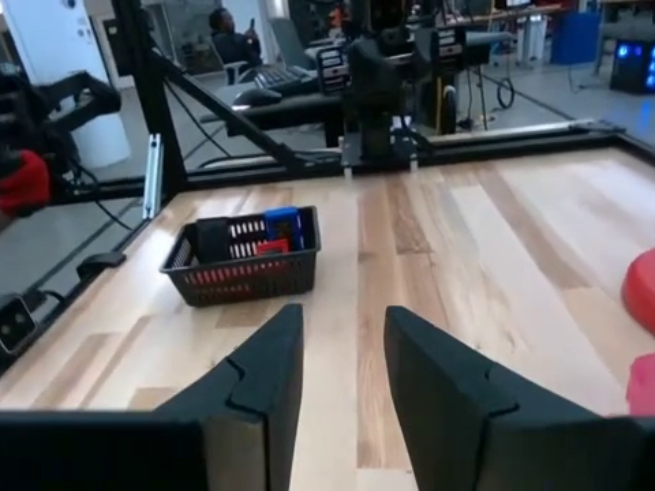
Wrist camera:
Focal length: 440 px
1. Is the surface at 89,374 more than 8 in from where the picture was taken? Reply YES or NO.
YES
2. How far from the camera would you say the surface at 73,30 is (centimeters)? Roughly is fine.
It's about 389 cm away.
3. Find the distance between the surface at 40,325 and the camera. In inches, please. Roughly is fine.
The camera is 17 in from the surface at 40,325.
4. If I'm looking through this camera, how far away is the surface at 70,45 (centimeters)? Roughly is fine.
I'd estimate 389 cm.
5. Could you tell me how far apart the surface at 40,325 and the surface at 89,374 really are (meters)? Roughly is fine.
Approximately 0.12 m.
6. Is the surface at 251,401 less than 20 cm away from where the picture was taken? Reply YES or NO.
YES
